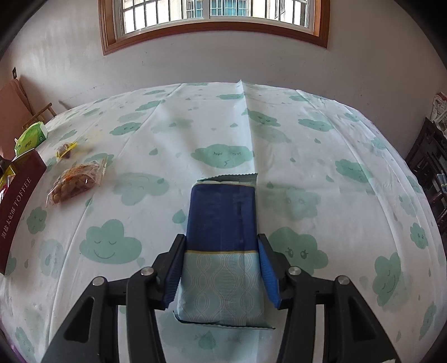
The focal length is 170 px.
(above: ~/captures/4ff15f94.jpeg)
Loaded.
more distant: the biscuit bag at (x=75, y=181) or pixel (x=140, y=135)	pixel (x=140, y=135)
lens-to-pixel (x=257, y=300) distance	8.3 centimeters
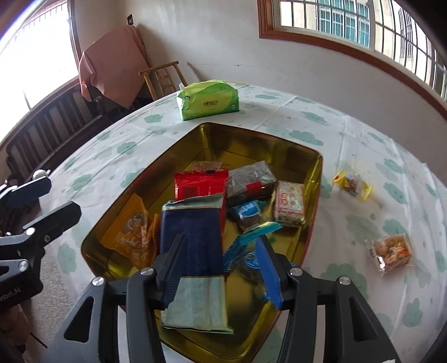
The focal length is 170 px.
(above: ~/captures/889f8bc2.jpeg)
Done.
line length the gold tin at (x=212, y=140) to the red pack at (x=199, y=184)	10.7 centimeters
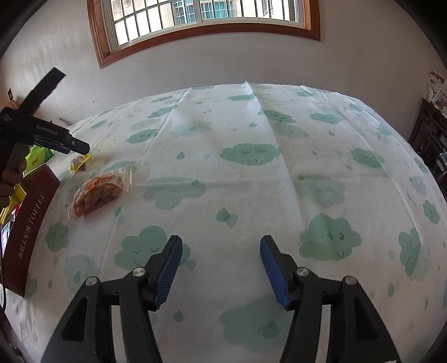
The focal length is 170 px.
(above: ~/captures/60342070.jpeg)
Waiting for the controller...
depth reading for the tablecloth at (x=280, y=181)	16.5 centimeters
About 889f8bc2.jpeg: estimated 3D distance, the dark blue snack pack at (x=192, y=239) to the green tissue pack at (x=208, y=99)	30.8 centimeters
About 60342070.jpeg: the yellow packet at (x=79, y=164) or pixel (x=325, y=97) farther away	pixel (x=325, y=97)
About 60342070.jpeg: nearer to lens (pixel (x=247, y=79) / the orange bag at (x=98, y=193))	the orange bag at (x=98, y=193)
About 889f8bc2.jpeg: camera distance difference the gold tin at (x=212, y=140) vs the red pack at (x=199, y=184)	7.9 centimeters
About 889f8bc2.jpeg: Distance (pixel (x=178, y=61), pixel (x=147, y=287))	194.1 centimeters
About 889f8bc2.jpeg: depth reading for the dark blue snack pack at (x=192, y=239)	13.5 centimeters
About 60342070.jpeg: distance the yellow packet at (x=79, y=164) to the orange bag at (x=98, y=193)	12.7 centimeters
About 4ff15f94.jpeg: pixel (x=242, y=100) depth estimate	30.5 centimeters
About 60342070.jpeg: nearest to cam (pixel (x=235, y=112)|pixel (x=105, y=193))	pixel (x=105, y=193)
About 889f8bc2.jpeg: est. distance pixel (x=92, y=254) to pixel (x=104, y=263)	2.3 centimeters
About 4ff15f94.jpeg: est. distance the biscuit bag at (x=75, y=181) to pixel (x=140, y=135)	12.3 centimeters
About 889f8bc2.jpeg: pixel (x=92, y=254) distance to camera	13.0 centimeters
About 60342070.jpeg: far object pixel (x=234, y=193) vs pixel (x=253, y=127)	pixel (x=253, y=127)
